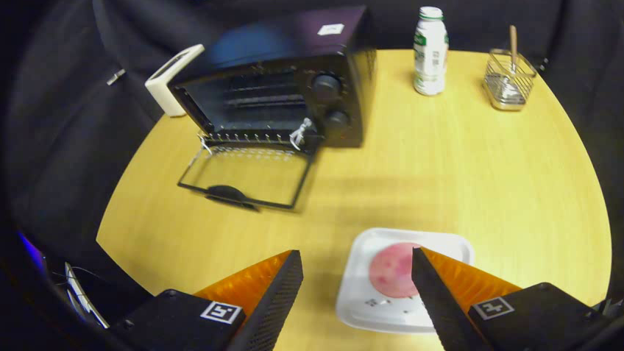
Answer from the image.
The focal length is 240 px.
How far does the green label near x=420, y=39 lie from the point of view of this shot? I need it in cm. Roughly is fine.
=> It's roughly 31 cm from the lens.
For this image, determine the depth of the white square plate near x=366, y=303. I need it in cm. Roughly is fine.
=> Maybe 25 cm.
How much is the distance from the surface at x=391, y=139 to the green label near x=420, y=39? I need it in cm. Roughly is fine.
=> They're about 21 cm apart.
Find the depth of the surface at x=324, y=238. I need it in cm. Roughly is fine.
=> The surface at x=324, y=238 sits about 32 cm away.
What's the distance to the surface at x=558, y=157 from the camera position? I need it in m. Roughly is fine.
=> Around 0.23 m.
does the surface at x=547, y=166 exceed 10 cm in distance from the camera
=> yes
